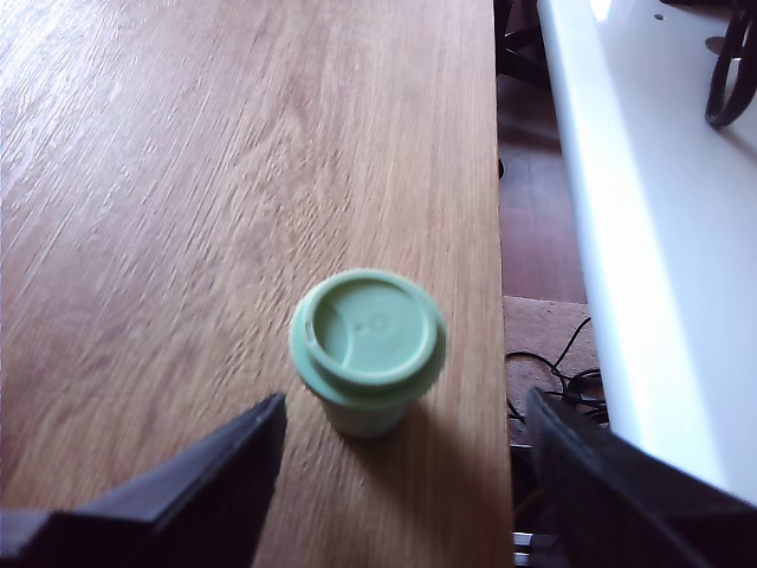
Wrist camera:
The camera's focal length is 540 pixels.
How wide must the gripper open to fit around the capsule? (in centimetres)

Roughly 3.4 cm.

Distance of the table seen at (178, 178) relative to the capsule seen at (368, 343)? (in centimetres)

Roughly 12.1 cm.

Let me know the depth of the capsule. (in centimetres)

The camera is 11.8 cm from the capsule.

